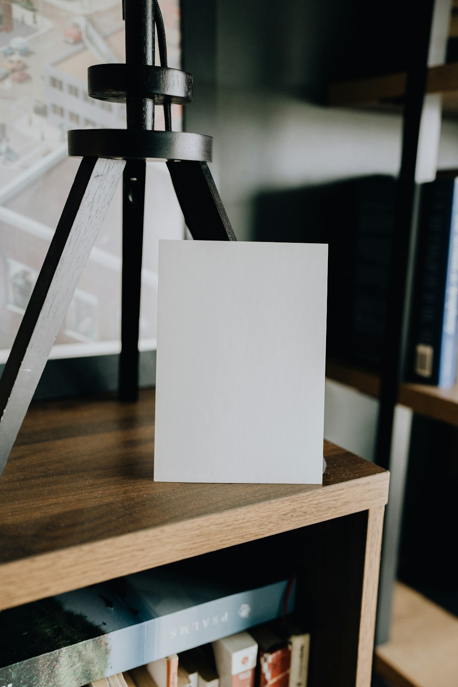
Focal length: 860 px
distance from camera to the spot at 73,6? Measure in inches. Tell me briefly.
Close to 31.5 in.

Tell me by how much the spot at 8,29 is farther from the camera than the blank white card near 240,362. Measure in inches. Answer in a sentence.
That's about 4.7 in.

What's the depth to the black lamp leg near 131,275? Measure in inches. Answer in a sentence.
It's roughly 30.7 in from the lens.

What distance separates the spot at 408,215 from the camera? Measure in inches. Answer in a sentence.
Its depth is about 35.5 in.

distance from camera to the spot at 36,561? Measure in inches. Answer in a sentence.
It's roughly 22.8 in from the lens.

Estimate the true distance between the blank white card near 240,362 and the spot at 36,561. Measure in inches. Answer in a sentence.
It's about 8.1 in.

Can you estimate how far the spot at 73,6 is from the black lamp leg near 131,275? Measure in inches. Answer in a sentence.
I get 10.2 in.

